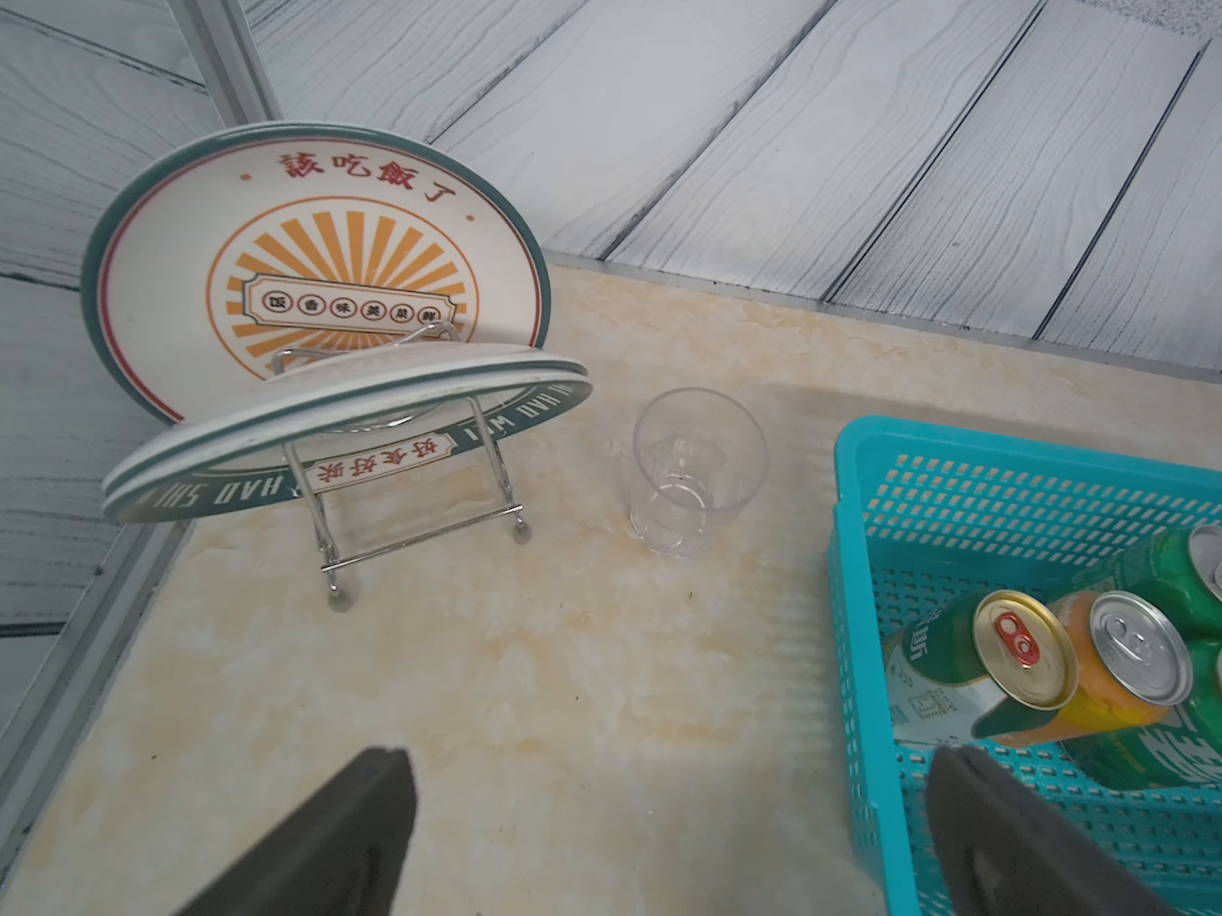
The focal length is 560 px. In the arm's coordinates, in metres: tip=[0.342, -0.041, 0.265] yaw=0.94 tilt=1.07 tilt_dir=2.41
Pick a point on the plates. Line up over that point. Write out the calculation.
Plates: pixel (319, 262)
Where the gripper would land: (567, 818)
Offset right in the image ≈ -0.142 m
Offset up in the image ≈ 0.203 m
Image right, in the arm's axes = (cos(yaw), sin(yaw)) = (cos(0.94), sin(0.94)) = (0.590, 0.808)
Image up, in the arm's axes = (-sin(yaw), cos(yaw)) = (-0.808, 0.590)
Move = offset right · image right + offset up · image up = -0.142 · (0.590, 0.808) + 0.203 · (-0.808, 0.590) = (-0.248, 0.005) m
Target = tip + move = (0.342, -0.041) + (-0.248, 0.005) = (0.094, -0.036) m
Distance to move = √((-0.248)² + 0.005²) = 0.248 m
Lined up already (within 0.02 m)? 0.248 ≥ 0.02, so no
